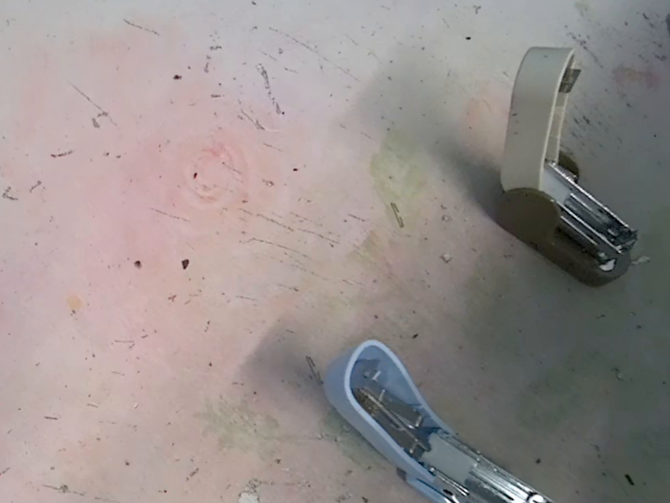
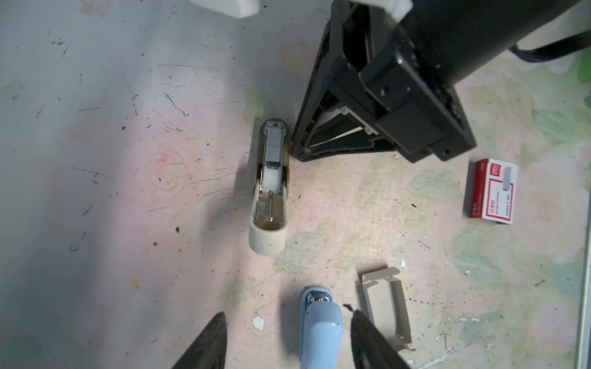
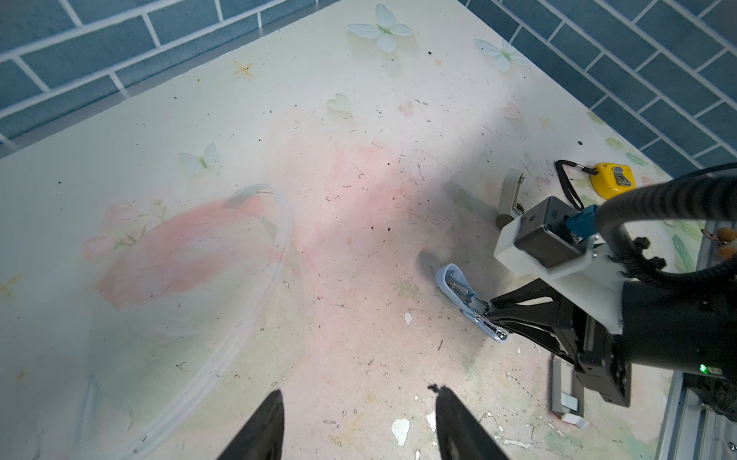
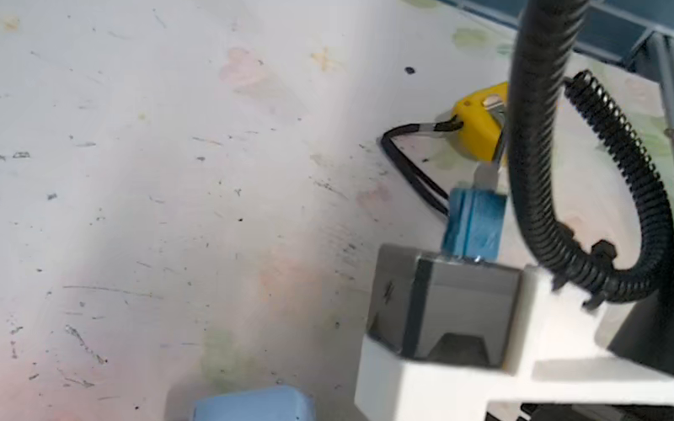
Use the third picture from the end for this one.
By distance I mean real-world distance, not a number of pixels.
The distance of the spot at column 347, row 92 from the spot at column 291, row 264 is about 13.4 centimetres.
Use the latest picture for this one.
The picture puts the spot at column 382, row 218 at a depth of 39.1 centimetres.
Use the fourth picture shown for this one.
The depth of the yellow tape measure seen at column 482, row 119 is 44.1 centimetres.
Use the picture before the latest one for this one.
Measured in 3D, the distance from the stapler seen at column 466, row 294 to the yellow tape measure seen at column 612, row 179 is 32.5 centimetres.
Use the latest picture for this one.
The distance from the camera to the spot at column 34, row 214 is 33.2 centimetres.
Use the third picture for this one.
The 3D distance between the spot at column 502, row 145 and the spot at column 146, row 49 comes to 50.4 centimetres.
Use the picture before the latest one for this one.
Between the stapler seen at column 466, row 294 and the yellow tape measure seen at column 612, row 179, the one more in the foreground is the stapler.
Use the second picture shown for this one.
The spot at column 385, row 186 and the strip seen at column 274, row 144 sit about 10.9 centimetres from each other.
